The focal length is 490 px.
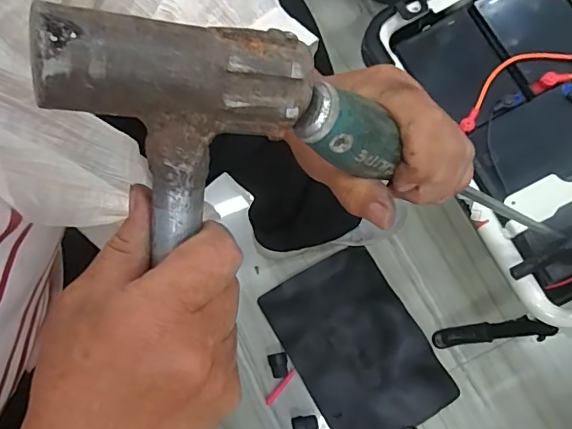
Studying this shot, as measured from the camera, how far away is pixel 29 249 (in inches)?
10.82

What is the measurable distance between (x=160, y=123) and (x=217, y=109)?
0.02 meters

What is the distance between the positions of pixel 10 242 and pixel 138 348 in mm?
127

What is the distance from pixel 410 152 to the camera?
236mm

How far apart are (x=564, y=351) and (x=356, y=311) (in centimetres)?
32.4

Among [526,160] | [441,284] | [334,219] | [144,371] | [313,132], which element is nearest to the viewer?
[144,371]

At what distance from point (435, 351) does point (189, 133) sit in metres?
0.65

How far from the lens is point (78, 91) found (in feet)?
0.56

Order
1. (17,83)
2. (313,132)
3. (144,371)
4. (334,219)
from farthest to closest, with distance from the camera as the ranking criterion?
(334,219), (17,83), (313,132), (144,371)

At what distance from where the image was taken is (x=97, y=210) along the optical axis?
0.31 meters

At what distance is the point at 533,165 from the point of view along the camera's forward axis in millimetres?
554

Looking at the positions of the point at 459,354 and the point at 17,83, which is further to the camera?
the point at 459,354

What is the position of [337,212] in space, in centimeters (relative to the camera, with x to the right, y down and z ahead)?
(7.4, -0.1, 69.7)

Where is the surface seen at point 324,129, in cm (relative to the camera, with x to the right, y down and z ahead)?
(1.7, -3.6, 21.4)

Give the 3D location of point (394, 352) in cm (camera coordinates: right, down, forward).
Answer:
(16.7, 21.2, 73.3)

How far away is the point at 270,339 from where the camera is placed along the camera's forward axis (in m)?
0.75

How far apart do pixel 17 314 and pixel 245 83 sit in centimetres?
19.7

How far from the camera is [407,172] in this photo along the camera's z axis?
9.57 inches

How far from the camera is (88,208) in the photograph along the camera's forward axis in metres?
0.30

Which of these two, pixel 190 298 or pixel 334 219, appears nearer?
pixel 190 298

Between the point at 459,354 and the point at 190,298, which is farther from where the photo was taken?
the point at 459,354

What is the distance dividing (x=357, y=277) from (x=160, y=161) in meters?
0.63

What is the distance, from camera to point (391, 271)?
0.79 meters
